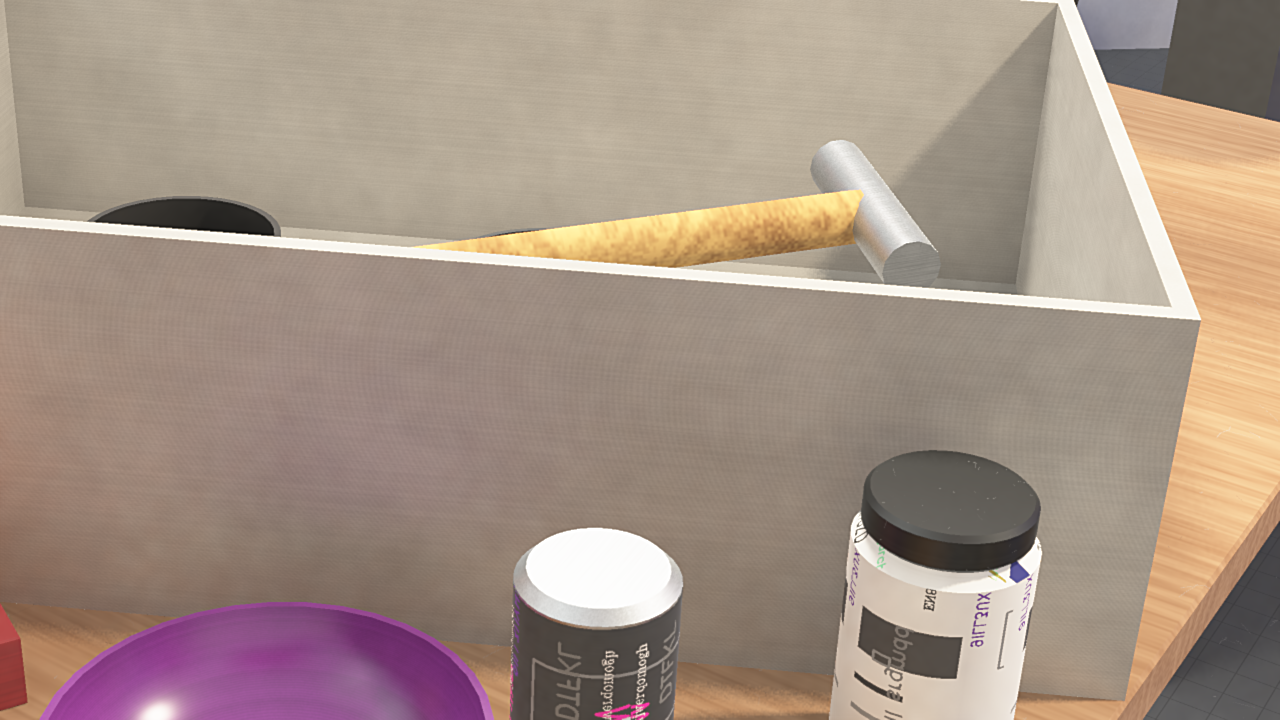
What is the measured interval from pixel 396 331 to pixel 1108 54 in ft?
13.516

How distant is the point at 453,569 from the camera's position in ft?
2.584

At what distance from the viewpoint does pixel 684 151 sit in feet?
3.662

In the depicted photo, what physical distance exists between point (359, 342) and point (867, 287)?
191mm

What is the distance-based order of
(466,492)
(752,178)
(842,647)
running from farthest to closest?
(752,178) > (466,492) > (842,647)

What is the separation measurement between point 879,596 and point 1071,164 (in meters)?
0.363

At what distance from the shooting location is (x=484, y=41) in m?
1.096

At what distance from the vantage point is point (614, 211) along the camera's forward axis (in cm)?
113.6

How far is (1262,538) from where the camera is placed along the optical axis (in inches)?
37.37

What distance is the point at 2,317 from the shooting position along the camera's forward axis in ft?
2.466

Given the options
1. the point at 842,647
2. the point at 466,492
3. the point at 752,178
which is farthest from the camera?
the point at 752,178

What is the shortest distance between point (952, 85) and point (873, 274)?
0.121 m

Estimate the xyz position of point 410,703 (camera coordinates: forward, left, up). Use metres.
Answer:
(0.735, 0.085, -0.128)

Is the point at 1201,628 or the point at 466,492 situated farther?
the point at 1201,628

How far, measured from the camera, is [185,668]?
2.426ft

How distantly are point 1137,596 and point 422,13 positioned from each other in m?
0.533

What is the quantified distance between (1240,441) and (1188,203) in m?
0.319

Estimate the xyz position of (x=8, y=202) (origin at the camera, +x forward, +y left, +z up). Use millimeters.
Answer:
(1139, 364, 91)

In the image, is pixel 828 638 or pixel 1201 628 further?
pixel 1201 628

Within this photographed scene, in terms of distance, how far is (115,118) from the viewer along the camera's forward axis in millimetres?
1135

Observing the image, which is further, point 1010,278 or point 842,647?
point 1010,278

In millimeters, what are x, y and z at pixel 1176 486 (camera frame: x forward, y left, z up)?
(945, -257, -61)

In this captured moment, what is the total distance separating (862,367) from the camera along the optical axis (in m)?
0.732
